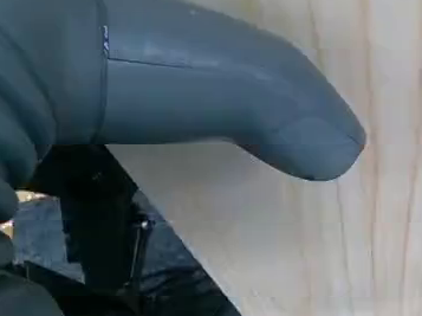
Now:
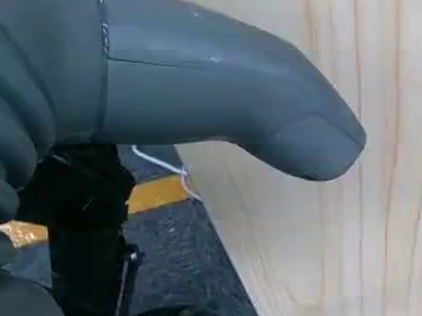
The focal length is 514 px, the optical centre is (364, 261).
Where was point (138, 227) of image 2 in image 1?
hidden
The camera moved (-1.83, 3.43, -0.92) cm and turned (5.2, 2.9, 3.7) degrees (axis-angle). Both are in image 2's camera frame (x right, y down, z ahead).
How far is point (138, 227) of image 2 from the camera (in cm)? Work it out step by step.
Same point in image 1: hidden, so can't triangulate
Depth by eye ≈ 100.8 cm
